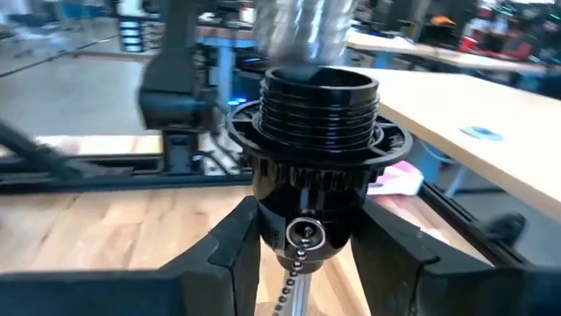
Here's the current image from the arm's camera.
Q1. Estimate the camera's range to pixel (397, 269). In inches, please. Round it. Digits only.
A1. 3

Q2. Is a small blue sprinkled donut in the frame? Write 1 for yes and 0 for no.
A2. 0

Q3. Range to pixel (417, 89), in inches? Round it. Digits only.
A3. 30

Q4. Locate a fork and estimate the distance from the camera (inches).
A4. no fork in this image

